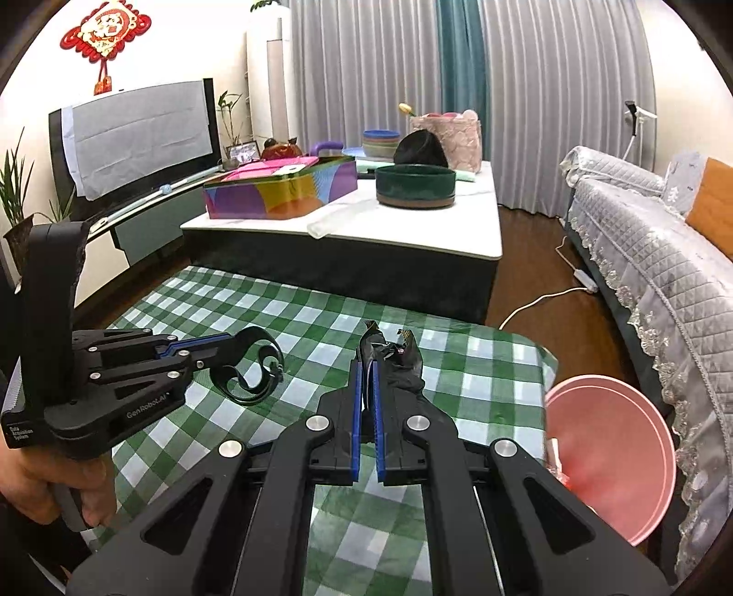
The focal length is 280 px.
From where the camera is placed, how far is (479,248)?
30.2 cm

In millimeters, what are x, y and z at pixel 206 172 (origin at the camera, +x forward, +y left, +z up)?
(1374, 965, 778)

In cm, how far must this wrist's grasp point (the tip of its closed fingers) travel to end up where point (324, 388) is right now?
16.3

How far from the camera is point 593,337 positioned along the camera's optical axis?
70.4 centimetres

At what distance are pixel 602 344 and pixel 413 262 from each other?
2.684 feet

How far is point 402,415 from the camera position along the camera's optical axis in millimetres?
78

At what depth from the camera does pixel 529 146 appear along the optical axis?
153.2 cm

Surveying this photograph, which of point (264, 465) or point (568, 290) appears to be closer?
point (264, 465)

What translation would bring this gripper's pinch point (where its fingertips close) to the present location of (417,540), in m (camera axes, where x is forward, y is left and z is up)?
(0.019, -0.036, -0.138)

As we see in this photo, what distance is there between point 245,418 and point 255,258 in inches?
10.86

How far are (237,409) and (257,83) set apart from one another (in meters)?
2.203

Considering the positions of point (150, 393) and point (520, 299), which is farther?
point (520, 299)

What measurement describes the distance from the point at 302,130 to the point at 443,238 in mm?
2237

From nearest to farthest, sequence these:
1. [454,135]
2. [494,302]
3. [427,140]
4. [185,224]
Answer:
[185,224] < [427,140] < [454,135] < [494,302]

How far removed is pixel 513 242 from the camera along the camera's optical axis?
52.77 inches

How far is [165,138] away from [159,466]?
1653mm

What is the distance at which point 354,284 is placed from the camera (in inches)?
15.10

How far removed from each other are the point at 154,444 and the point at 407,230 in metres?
0.397

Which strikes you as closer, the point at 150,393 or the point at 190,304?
the point at 150,393

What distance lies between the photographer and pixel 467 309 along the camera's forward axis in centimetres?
33.6

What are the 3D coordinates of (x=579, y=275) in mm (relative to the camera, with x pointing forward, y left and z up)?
(990, -954, 113)

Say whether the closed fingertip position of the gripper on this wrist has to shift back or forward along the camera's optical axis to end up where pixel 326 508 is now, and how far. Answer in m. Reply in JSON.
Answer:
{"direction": "forward", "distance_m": 0.045}

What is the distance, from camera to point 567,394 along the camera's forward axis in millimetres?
288

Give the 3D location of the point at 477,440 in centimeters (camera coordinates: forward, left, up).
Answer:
(21.4, -9.8, -12.3)

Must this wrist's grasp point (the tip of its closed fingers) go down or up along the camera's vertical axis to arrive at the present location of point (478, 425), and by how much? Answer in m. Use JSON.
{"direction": "down", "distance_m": 0.078}

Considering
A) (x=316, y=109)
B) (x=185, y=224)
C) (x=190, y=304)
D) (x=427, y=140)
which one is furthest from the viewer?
(x=316, y=109)

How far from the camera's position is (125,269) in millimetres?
961
